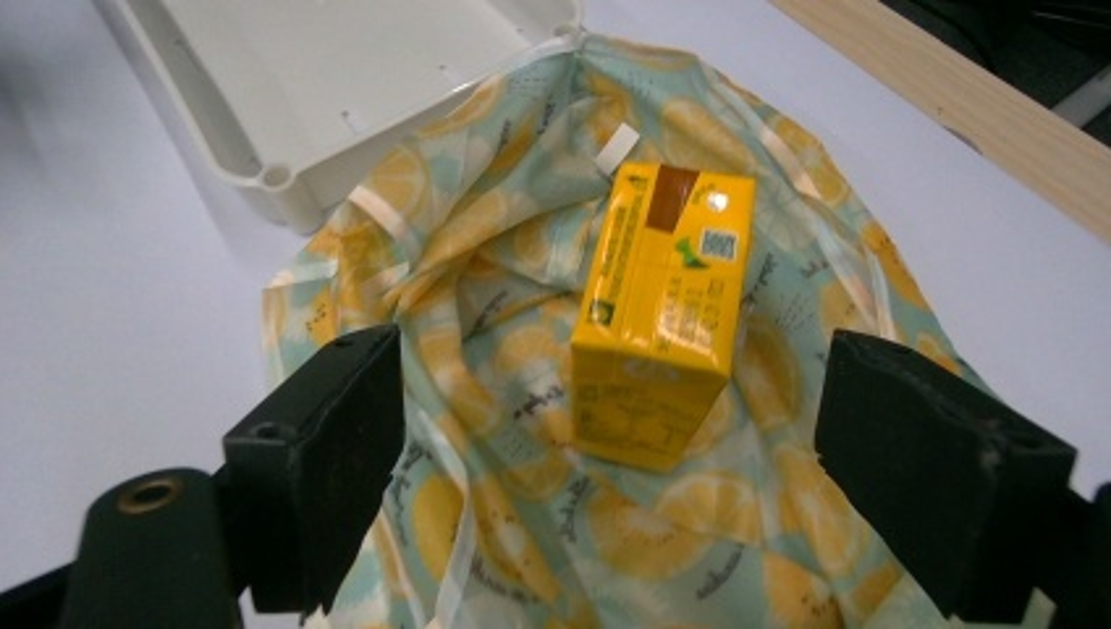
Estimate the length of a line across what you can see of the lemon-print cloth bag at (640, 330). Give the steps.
Real size ~ 28.3 cm
Endpoints: (265, 332), (939, 329)
Apparent size = sqrt((939 - 265)**2 + (332 - 329)**2) = 674 px
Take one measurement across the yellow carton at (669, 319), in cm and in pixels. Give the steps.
Real size ~ 3.9 cm
Endpoints: (582, 306), (735, 329)
Apparent size = sqrt((735 - 582)**2 + (329 - 306)**2) = 155 px
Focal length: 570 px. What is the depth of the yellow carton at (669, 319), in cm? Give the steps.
Depth = focal length * real size / apparent size = 570 * 3.9 / 155 = 14.3 cm
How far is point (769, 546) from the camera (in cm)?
20.8
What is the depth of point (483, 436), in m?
0.20
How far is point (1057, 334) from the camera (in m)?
0.26
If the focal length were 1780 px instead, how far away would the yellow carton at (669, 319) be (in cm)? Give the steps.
Depth = focal length * real size / apparent size = 1780 * 3.9 / 155 = 44.8 cm
